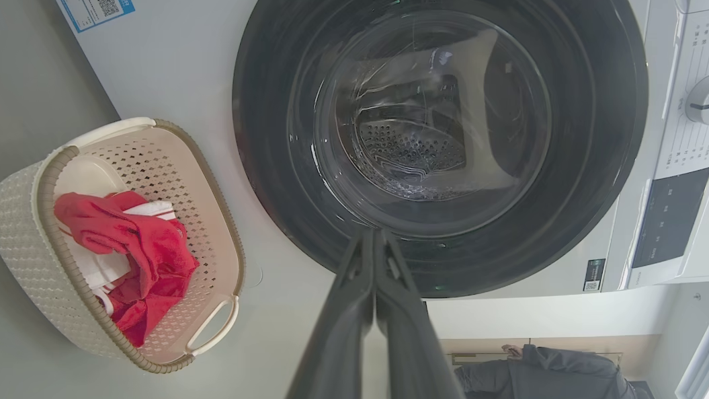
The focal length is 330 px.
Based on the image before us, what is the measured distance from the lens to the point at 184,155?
44.7 centimetres

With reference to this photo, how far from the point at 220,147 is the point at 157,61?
5.03 inches

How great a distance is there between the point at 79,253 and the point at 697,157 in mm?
670

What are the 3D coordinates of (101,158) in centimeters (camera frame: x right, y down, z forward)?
(-33.0, -5.3, 43.0)

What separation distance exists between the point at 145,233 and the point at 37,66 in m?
0.264

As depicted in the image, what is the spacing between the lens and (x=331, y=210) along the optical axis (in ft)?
1.467

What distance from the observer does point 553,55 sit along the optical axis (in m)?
0.333

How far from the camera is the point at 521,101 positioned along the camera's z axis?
14.77 inches

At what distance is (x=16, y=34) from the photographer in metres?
0.364

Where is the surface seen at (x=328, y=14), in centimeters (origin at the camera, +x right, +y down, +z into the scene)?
(-2.6, -18.8, 32.6)

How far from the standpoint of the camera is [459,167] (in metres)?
0.441

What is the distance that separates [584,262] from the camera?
0.438 metres

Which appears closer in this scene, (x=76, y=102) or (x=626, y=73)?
(x=626, y=73)

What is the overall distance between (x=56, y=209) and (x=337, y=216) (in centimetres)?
29.1

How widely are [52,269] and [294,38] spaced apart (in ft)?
0.980

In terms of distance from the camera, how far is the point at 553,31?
0.314 meters

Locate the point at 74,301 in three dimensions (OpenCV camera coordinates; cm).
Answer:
(-24.1, 8.8, 28.8)

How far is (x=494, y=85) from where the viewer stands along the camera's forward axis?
0.377 meters

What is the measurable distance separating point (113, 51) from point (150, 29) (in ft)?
0.218

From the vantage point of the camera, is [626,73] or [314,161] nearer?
[626,73]
